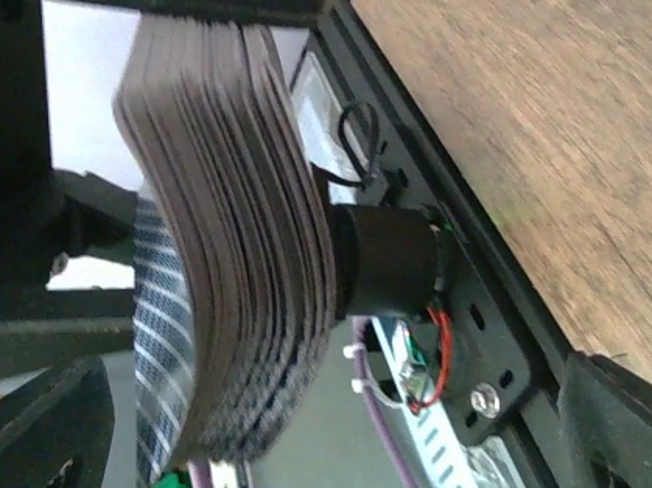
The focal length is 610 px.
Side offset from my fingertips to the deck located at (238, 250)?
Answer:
Left 1.1 cm.
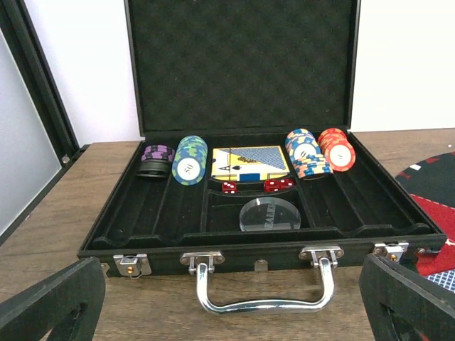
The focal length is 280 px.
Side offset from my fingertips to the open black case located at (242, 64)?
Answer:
Right 1.4 cm.
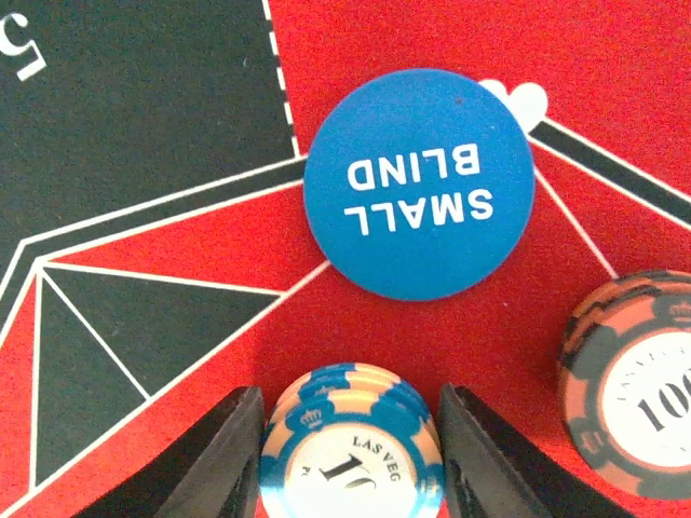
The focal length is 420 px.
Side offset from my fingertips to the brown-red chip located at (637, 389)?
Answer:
Right 5.5 cm.
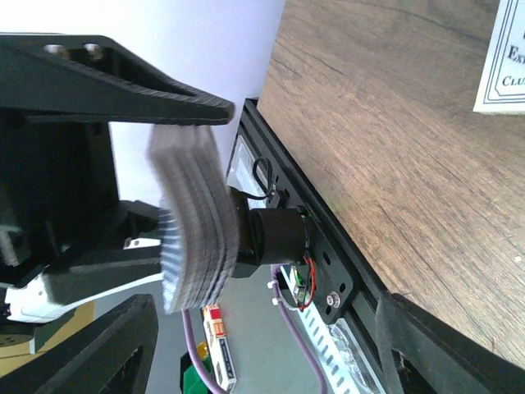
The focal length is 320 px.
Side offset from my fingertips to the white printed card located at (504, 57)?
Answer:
Right 12.6 cm.
